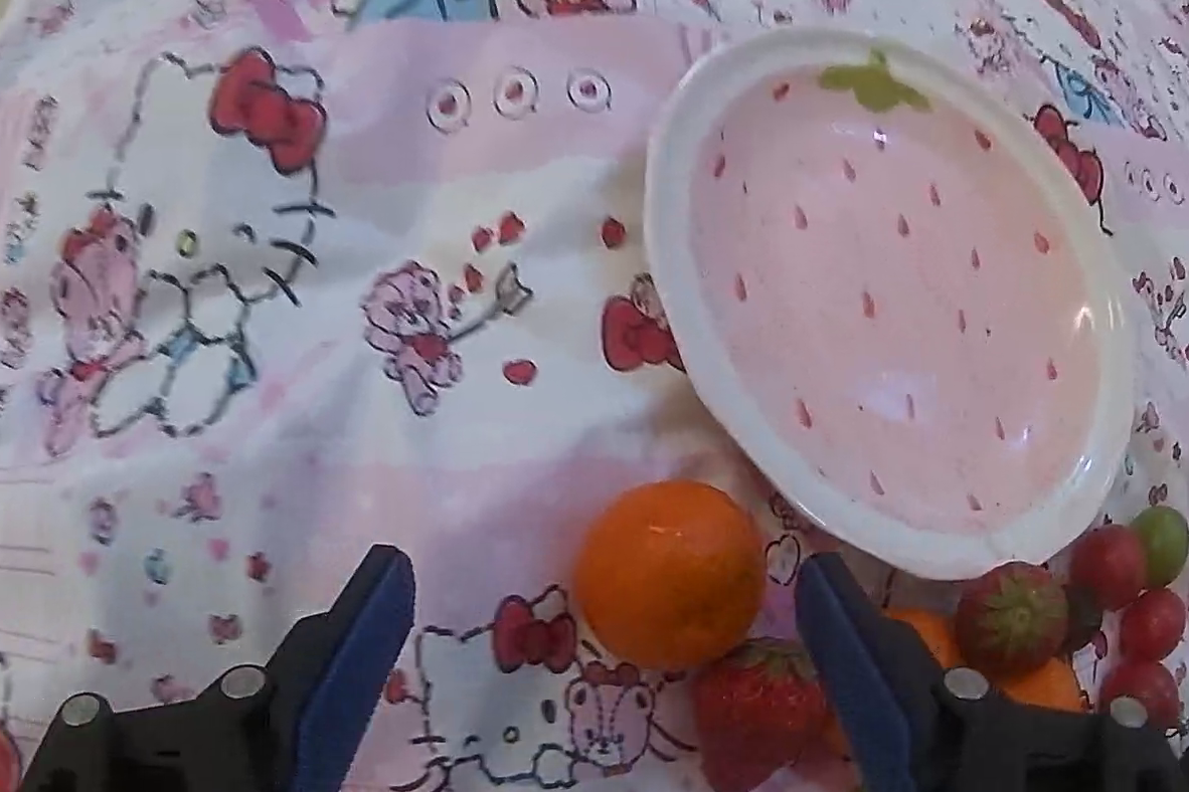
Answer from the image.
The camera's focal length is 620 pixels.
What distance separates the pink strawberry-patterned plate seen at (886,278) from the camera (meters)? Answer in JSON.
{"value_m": 0.19}
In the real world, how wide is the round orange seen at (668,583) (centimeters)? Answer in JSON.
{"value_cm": 4}
